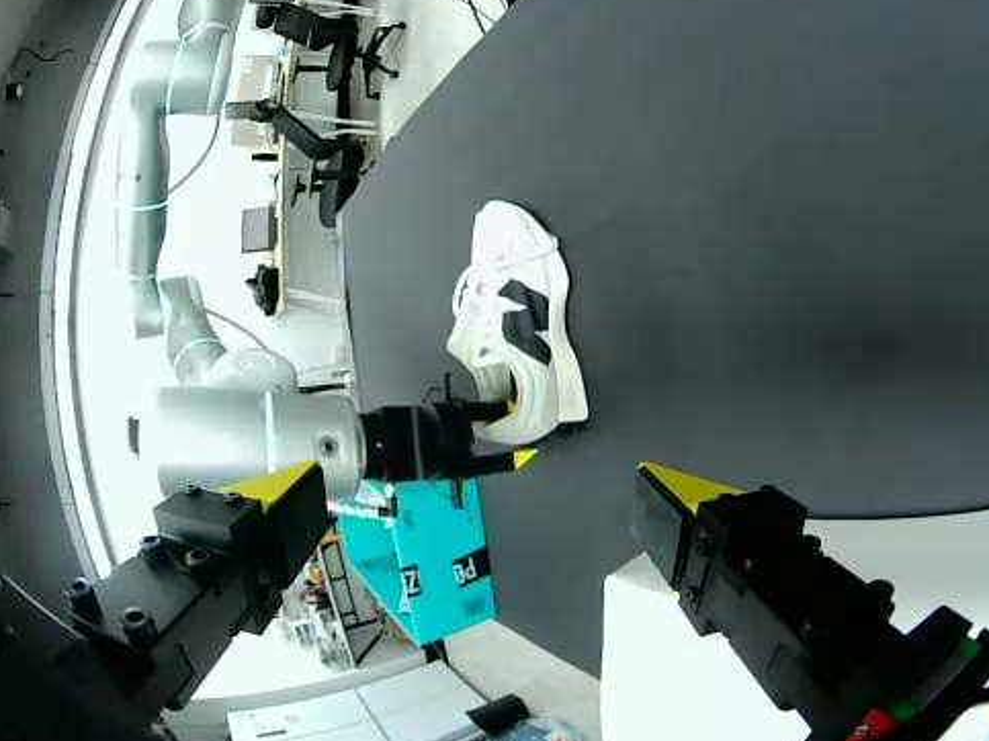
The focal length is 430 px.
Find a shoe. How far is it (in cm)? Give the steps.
Position in the image: (510, 297)
Edges: (491, 203), (527, 442)
Size in pixels = √((527 − 491)² + (442 − 203)²) = 242 px
Physical size ≈ 27.9 cm
Distance from the camera = focal length × physical size ÷ size in pixels = 430 × 27.9 ÷ 242 = 49.6 cm
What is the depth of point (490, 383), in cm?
45.7
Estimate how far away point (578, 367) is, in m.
0.471
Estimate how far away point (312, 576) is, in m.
2.564
